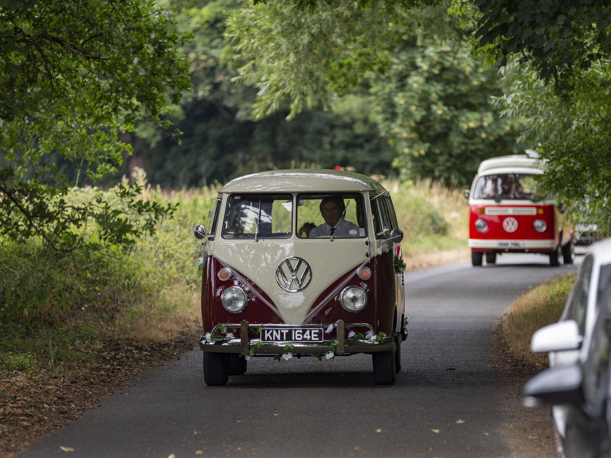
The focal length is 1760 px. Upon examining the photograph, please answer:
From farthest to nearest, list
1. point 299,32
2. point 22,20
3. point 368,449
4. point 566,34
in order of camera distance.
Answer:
1. point 299,32
2. point 22,20
3. point 566,34
4. point 368,449

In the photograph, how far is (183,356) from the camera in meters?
21.9

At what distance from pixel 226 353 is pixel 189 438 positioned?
14.8 feet

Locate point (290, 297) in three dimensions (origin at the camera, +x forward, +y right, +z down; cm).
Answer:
(1695, -15, 66)

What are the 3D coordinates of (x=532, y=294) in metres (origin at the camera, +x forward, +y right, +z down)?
(31.30, 4.04, 1.16)

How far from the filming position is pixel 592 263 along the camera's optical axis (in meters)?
9.28

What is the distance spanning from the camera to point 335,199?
1794 centimetres

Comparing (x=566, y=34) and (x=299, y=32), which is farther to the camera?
(x=299, y=32)

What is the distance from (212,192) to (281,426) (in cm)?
3017

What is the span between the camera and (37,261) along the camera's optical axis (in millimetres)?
23768

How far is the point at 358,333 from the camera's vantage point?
1680 centimetres

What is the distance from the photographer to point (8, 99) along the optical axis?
1979 cm

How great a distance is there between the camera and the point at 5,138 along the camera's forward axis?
2208 centimetres

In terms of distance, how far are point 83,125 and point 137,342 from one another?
3.03 meters

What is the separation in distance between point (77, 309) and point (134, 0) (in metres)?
4.60

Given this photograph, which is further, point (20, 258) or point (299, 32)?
point (299, 32)

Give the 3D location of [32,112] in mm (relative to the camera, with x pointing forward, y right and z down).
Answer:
(20240, -3150, -1350)

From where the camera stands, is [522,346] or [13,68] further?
[522,346]

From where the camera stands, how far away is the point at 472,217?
48039 mm

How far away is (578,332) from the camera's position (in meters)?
9.23

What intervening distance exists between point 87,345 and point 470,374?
4.86 metres

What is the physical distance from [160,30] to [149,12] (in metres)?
0.45

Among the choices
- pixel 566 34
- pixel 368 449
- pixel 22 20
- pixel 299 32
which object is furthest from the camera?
pixel 299 32
